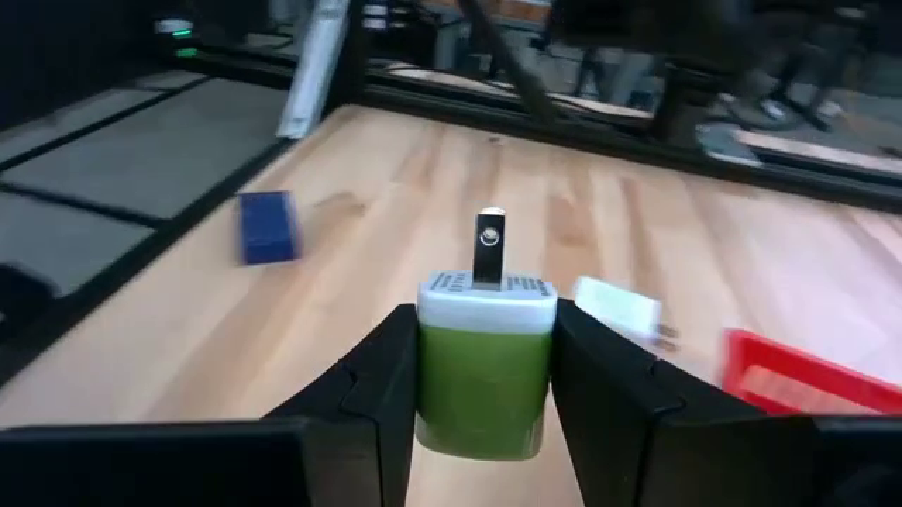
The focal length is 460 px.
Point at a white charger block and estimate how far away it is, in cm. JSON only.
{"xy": [625, 310], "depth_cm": 26.2}
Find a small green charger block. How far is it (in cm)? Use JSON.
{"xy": [486, 326], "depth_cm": 9.2}
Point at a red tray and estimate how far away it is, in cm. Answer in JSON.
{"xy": [791, 382], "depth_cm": 20.4}
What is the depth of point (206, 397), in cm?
20.8
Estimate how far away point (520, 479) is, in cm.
19.7
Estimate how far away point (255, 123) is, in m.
0.45
